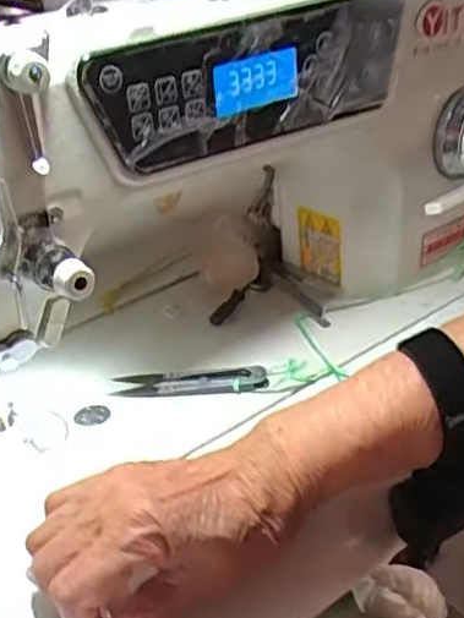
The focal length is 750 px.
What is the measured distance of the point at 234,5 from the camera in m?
0.39

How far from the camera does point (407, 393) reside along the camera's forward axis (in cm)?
33.9

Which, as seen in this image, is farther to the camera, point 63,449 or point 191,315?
point 191,315

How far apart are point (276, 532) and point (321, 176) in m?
0.24

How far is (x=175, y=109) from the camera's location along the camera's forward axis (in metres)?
0.38

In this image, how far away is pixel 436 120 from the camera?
1.589ft

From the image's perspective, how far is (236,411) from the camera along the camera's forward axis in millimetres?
448

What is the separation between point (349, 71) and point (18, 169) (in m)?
0.19

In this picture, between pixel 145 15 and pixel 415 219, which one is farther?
pixel 415 219

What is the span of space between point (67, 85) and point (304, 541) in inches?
9.66

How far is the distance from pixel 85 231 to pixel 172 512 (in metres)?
0.16

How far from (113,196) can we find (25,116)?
0.06 meters

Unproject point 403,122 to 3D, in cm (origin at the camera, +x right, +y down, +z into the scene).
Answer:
(10.1, -10.9, 46.2)

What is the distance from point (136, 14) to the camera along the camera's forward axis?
398mm

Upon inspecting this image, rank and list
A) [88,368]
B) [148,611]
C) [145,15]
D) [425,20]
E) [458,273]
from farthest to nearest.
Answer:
1. [458,273]
2. [88,368]
3. [425,20]
4. [145,15]
5. [148,611]

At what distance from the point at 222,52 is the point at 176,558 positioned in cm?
23.9

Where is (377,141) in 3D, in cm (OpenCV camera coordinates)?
(8.7, -9.9, 46.4)

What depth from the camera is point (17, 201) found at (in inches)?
13.94

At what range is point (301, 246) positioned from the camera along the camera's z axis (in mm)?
549

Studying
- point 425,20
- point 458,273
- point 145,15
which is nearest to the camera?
point 145,15

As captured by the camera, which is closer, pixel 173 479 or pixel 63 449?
pixel 173 479

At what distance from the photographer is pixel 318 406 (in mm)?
353

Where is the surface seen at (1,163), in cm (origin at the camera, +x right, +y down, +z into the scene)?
(-10.4, -6.5, 34.4)
